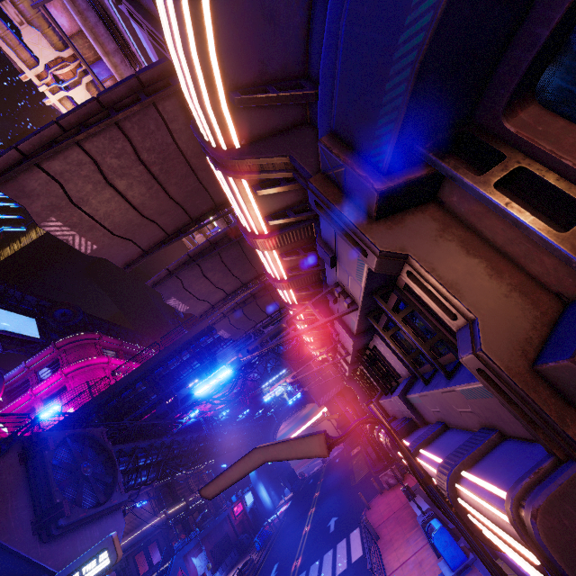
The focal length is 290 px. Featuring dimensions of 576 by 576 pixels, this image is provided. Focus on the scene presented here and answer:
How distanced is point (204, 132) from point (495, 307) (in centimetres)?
331

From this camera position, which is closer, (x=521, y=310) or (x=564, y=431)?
(x=564, y=431)

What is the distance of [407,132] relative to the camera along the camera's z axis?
1.90 meters

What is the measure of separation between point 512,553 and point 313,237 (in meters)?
4.40

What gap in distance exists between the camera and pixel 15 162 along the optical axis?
536 cm

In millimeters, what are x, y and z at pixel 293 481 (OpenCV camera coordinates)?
(1028, 34072, 50594)

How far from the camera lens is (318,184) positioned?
2721mm

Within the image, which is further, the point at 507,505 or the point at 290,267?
the point at 290,267

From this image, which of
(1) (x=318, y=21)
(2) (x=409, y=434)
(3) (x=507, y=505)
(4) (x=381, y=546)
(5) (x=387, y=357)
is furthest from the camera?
(4) (x=381, y=546)

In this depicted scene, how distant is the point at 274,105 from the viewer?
2939 mm

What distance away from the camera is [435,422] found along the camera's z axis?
17.9 feet

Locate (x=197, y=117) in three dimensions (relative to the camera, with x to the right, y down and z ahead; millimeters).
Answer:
(-974, -1837, 3102)

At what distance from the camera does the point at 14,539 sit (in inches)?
426

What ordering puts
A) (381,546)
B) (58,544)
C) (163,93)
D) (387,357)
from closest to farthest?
(163,93)
(387,357)
(58,544)
(381,546)

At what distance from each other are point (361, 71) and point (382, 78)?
0.19m

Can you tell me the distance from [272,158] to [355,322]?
399cm

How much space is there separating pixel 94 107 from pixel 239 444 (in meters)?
46.6

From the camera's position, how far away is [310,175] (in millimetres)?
2912

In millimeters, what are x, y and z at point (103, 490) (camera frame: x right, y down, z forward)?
(-9487, 10364, 14773)

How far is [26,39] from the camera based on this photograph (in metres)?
11.6

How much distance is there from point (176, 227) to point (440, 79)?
822cm

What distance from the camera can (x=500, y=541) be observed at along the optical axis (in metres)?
2.37

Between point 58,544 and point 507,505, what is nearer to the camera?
point 507,505
